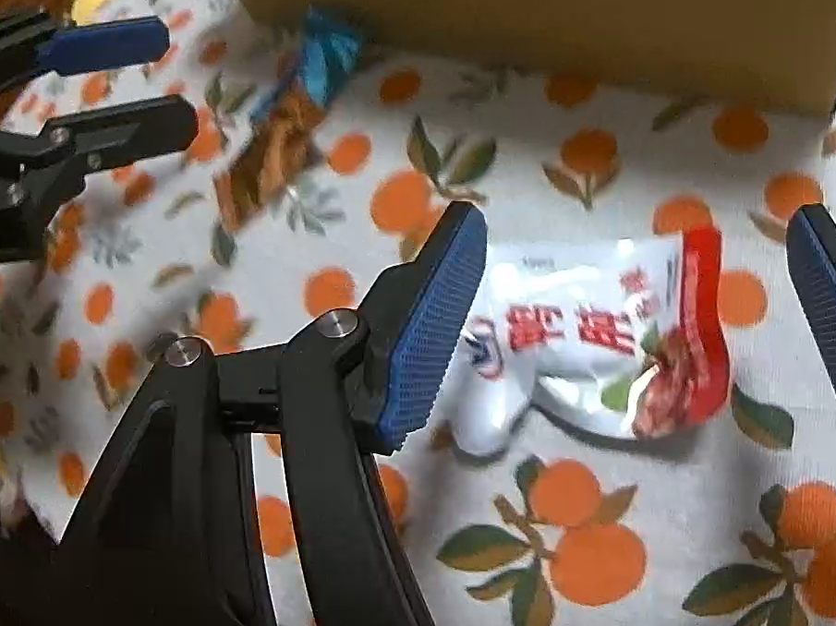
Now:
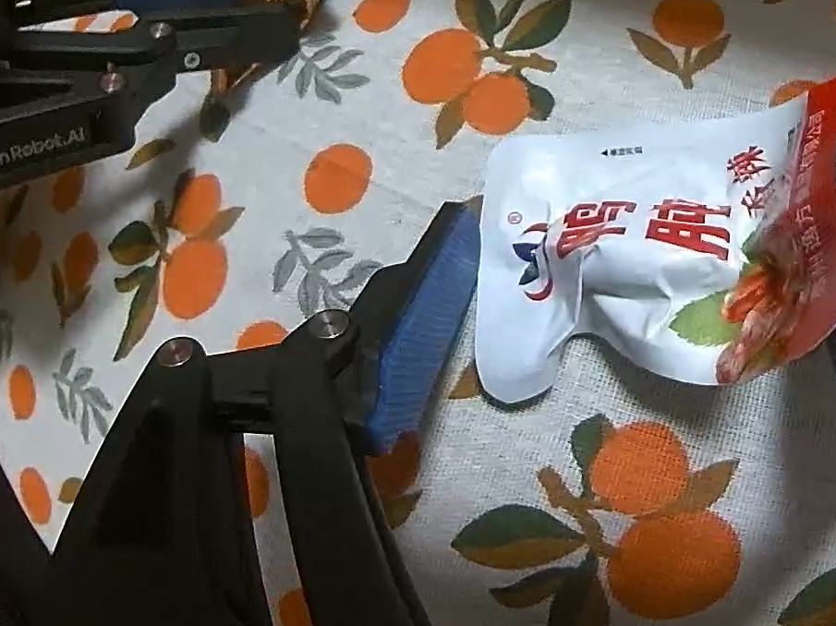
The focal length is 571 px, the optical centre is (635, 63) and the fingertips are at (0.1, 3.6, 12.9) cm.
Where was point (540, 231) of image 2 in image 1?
[486, 324]
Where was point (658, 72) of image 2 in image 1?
[566, 199]
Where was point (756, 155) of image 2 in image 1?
[641, 275]
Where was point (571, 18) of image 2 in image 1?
[497, 156]
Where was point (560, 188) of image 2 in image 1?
[493, 295]
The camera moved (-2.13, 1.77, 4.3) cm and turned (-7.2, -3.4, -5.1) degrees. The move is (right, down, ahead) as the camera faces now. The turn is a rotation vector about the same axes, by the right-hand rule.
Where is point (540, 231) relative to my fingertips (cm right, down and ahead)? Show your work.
Same point in image 1: (486, 324)
Lens distortion: too large to triangulate
Estimated depth ≈ 11.4 cm
Right of the camera ≈ -2.0 cm
Down from the camera ≈ 3.5 cm
Offset = (right, down, depth) - fingertips = (-2.0, 3.5, 11.4) - (0.1, 3.6, 12.9) = (-2.1, -0.1, -1.5) cm
If I closed now, would that point be between the fingertips? maybe
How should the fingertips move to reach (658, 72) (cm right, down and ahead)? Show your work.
Same point in image 1: (566, 199)
Lens distortion: small
Corrected for the turn = (566, 199) rotated by (7.2, 3.4, 5.1) degrees = (593, 120)
Disparity in x = 593 - 658 = -65 px
Pixels from centre = 593 - 635 = -42 px
Depth = (focal length · move right - pixels from centre · move ahead) / disparity = (571 · (-2.13) - (-42) · 4.3) / (-65) = (-1216.23 - (-180.6)) / (-65) = -1035.63 / (-65) = 15.9 cm
Right of the camera = (x - centre x) · depth / focal length = (658 - 635) · 15.9 / 571 = 0.6 cm
Down from the camera = (y - centre y) · depth / focal length = (72 - 63) · 15.9 / 571 = 0.3 cm
Offset = (right, down, depth) - fingertips = (0.6, 0.3, 15.9) - (0.1, 3.6, 12.9) = (0.5, -3.3, 3.0) cm
If I closed now, would that point be between the fingertips? no
